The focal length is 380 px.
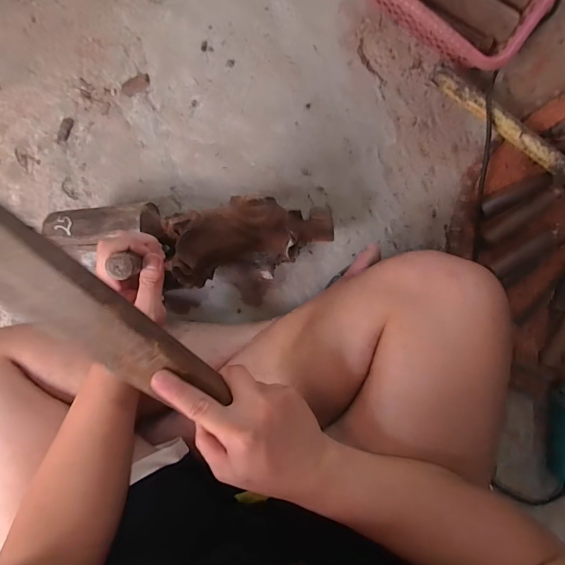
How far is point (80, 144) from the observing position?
0.541 metres

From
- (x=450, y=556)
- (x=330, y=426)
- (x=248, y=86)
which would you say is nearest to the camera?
(x=450, y=556)

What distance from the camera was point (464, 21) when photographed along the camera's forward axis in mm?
473

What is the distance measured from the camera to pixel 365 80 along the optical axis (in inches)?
20.76

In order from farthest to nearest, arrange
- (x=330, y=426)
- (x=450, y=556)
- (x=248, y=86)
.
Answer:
(x=248, y=86)
(x=330, y=426)
(x=450, y=556)

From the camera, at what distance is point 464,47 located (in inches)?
17.85

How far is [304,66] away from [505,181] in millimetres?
331

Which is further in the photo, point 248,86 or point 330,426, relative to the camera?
point 248,86

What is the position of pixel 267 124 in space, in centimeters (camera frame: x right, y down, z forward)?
(-2.1, -22.4, 53.0)

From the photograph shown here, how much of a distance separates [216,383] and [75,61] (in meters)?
0.498

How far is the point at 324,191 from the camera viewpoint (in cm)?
55.1

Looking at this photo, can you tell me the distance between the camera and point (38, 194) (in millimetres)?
549

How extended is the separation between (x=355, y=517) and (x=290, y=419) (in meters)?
0.094

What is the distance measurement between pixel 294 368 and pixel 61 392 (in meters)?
0.261

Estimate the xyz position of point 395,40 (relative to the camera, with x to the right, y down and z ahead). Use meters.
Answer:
(0.160, -0.341, 0.524)

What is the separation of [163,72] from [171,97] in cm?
3.4

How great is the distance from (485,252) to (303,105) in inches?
13.48

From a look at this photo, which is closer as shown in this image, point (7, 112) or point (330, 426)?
point (330, 426)

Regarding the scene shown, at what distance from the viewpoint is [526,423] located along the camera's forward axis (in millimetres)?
599

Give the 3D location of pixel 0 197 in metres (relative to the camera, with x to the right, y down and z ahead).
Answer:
(-0.404, -0.122, 0.546)

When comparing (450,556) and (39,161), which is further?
(39,161)

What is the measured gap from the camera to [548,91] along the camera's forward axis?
51.8 cm

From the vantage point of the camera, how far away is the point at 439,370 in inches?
13.23
